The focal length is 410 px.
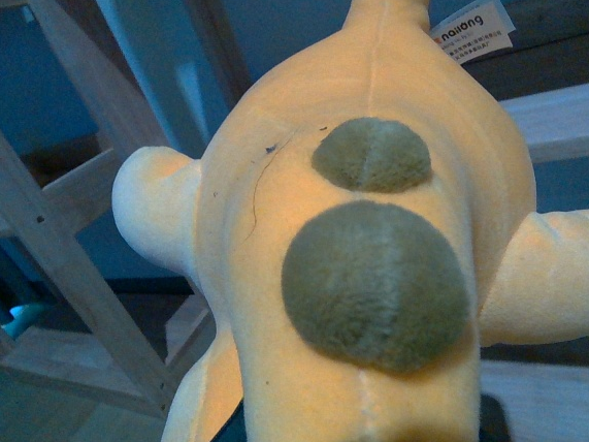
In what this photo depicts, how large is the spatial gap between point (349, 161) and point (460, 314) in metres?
0.030

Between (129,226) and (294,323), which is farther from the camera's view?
(129,226)

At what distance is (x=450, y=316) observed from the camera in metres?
0.060

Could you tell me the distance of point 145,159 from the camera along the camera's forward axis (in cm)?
15.9

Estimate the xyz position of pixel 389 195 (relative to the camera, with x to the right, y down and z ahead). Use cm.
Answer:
(1.5, -0.4, 6.6)

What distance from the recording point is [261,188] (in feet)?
0.249

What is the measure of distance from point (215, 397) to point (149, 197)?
0.075m

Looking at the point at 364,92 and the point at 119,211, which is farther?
the point at 119,211

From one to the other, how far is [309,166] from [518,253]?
82mm

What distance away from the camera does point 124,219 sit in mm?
150

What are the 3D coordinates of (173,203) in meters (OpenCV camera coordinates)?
(-0.041, -0.006, 0.139)

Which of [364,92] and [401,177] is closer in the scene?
[401,177]

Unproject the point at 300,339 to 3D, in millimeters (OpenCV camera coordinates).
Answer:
(1, 18, 62)

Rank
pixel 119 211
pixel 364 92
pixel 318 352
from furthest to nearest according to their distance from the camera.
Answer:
pixel 119 211, pixel 364 92, pixel 318 352

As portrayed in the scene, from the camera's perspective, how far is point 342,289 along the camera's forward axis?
0.186ft

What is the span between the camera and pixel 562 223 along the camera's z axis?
0.422 feet

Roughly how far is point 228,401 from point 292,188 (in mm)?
63

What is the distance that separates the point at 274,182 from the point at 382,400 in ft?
0.131

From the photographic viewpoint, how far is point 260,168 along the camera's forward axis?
0.081 meters

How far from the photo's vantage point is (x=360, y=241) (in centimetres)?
6.0

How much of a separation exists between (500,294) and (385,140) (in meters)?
0.077

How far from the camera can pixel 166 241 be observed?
0.139 metres

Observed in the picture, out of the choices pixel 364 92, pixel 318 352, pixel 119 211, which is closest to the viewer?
pixel 318 352
